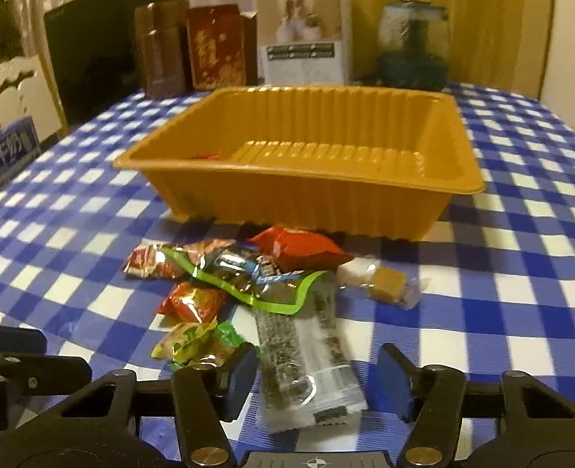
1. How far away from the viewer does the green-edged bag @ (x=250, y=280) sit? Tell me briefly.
Close to 20.3 cm.
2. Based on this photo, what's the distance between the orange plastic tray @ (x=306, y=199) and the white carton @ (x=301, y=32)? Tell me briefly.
My estimate is 39.2 cm.
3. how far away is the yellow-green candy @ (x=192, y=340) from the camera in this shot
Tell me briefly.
Its depth is about 17.6 cm.
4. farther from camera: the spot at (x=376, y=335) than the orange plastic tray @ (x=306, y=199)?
no
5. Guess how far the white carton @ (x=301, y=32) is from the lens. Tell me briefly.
Somewhere near 50.8 cm.
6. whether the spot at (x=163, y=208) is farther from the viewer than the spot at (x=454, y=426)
yes
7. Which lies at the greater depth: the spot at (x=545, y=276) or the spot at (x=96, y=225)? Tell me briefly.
The spot at (x=96, y=225) lies farther out.
